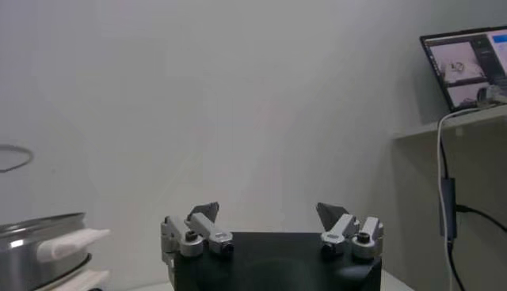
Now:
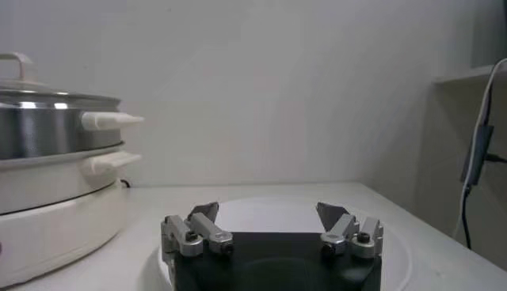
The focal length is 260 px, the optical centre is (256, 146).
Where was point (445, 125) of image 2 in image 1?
[414, 175]
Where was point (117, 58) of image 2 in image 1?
[87, 159]
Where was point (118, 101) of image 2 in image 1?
[82, 214]
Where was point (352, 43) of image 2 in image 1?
[311, 115]
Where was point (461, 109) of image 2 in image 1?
[424, 159]
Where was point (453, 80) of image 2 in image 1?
[408, 135]
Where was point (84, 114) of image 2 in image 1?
[40, 245]
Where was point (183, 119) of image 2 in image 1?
[158, 209]
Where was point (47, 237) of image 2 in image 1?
out of view
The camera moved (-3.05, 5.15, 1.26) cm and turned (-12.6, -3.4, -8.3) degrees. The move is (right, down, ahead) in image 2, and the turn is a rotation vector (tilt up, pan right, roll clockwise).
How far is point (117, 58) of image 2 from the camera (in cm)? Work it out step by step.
Match in image 1: (87, 159)
Lens distortion: small
With the camera's turn undone = (87, 159) rotated by (12.6, 3.4, 8.3) degrees = (109, 79)
Disparity in y = 79 - 58 = 21 px
Pixels from centre = 79 - 146 = -67 px
Depth = (focal length * move down - pixels from centre * move ahead) / disparity = (260 * 5.15 - (-67) * 1.26) / 21 = (1339 - (-84.42)) / 21 = 1423.42 / 21 = 67.8 cm
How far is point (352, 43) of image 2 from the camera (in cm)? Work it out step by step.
Match in image 1: (311, 115)
Lens distortion: small
With the camera's turn undone = (311, 115) rotated by (12.6, 3.4, 8.3) degrees = (339, 64)
Disparity in y = 64 - 43 = 21 px
Pixels from centre = 64 - 146 = -82 px
Depth = (focal length * move down - pixels from centre * move ahead) / disparity = (260 * 5.15 - (-82) * 1.26) / 21 = (1339 - (-103.32)) / 21 = 1442.32 / 21 = 68.7 cm
